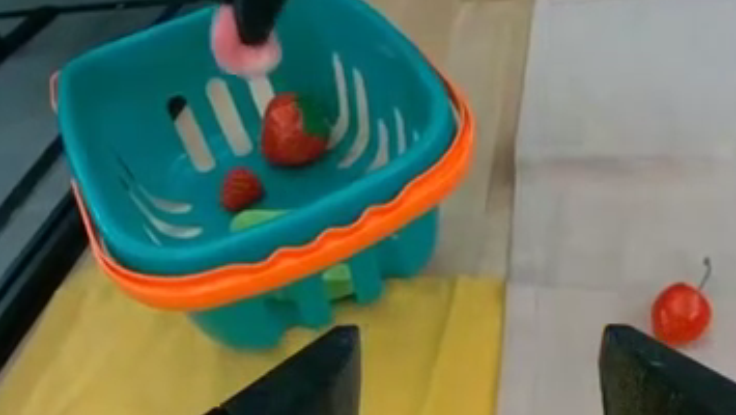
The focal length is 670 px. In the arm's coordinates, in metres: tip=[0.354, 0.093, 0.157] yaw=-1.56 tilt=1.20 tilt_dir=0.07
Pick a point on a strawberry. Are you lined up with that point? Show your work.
Strawberry: pixel (297, 131)
Where the gripper would land if lowered vertically: below the image
Offset right in the image ~ -0.106 m
Offset up in the image ~ 0.275 m
Image right, in the arm's axes = (cos(yaw), sin(yaw)) = (cos(-1.56), sin(-1.56)) = (0.011, -1.000)
Image up, in the arm's axes = (-sin(yaw), cos(yaw)) = (1.000, 0.011)
Move = offset right * image right + offset up * image up = -0.106 * (0.011, -1.000) + 0.275 * (1.000, 0.011) = (0.274, 0.109) m
Goal = tip + move = (0.354, 0.093) + (0.274, 0.109) = (0.628, 0.202) m
Distance to move = sqrt(0.274**2 + 0.109**2) = 0.295 m
Lined up (within 0.02 m)? 0.295 >= 0.02, so no
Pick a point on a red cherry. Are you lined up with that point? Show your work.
Red cherry: pixel (683, 314)
Where the gripper would land if lowered vertically: below the image
Offset right in the image ~ 0.078 m
Offset up in the image ~ 0.121 m
Image right, in the arm's axes = (cos(yaw), sin(yaw)) = (cos(-1.56), sin(-1.56)) = (0.011, -1.000)
Image up, in the arm's axes = (-sin(yaw), cos(yaw)) = (1.000, 0.011)
Move = offset right * image right + offset up * image up = 0.078 * (0.011, -1.000) + 0.121 * (1.000, 0.011) = (0.122, -0.077) m
Goal = tip + move = (0.354, 0.093) + (0.122, -0.077) = (0.476, 0.016) m
Distance to move = sqrt(0.122**2 + (-0.077)**2) = 0.144 m
Lined up (within 0.02 m)? 0.144 >= 0.02, so no
